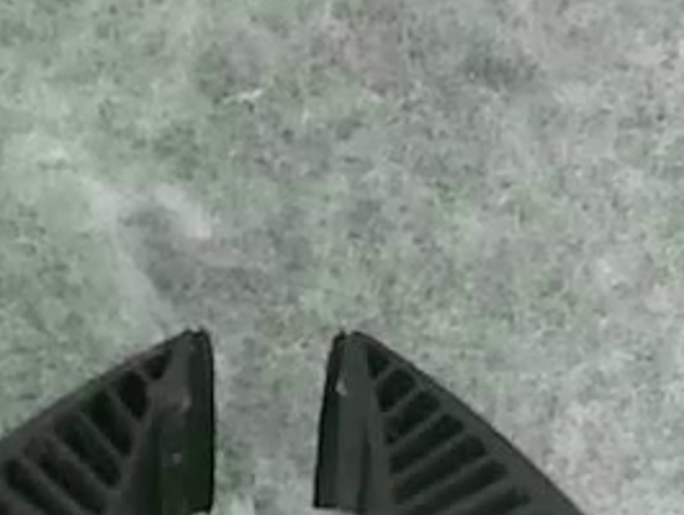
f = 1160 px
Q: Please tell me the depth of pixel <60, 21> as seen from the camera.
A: Approx. 145 millimetres
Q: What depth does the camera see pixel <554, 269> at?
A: Approx. 161 millimetres
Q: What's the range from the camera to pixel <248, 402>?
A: Approx. 147 millimetres
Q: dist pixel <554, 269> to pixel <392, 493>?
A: Approx. 61 millimetres
